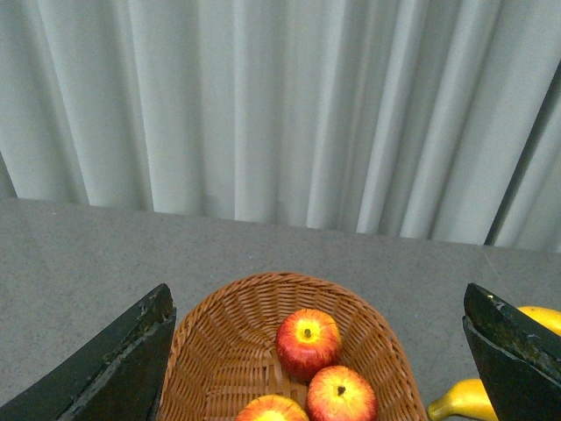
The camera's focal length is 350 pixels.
From the fingertips, how far forward (along the gripper axis) is the red apples at pixel (308, 340)? Answer in a sentence. The fingertips would come level with the red apples at pixel (308, 340) after a forward move of 16.5 cm.
